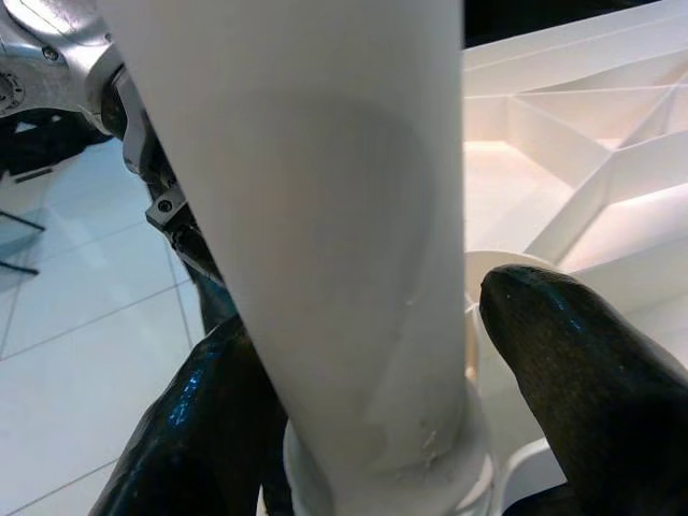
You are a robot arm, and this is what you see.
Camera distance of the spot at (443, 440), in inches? 3.2 inches, roughly.
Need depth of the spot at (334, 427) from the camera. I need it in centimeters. 7.3 centimeters, roughly.
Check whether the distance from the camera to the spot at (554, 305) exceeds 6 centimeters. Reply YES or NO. YES.
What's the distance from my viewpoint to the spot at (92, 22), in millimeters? 186 millimeters or so.
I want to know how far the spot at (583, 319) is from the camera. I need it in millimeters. Maybe 67 millimeters.
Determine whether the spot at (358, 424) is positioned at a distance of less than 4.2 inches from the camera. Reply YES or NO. YES.
